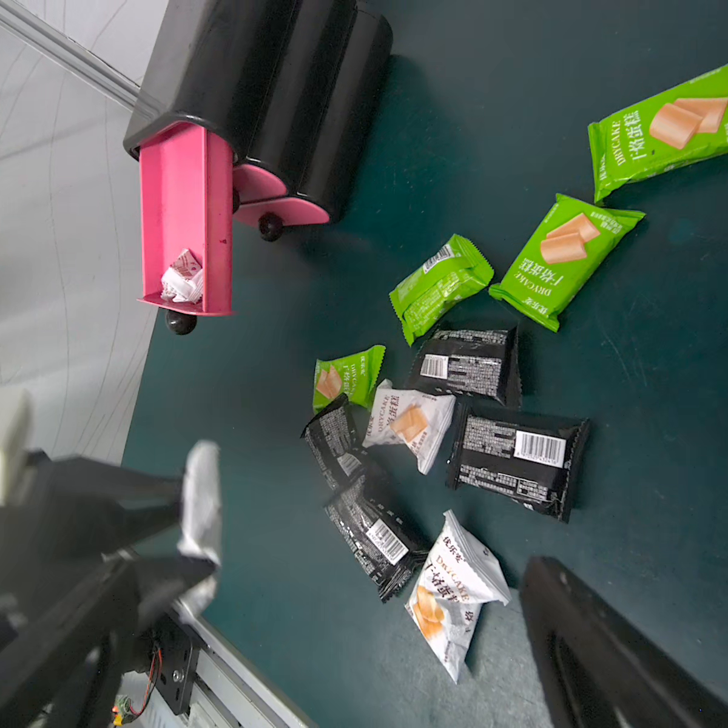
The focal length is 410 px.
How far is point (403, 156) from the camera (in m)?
0.41
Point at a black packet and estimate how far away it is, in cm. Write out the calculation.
Position in the image: (364, 509)
Opposite edges: (329, 517), (392, 482)
Size in the image = √((392 - 329)² + (517 - 482)²) = 72 px
True size ≈ 5.5 cm
Distance from the camera = focal length · true size / size in the image = 410 · 5.5 / 72 = 31.3 cm
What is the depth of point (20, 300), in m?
0.71
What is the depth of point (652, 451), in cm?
21.8
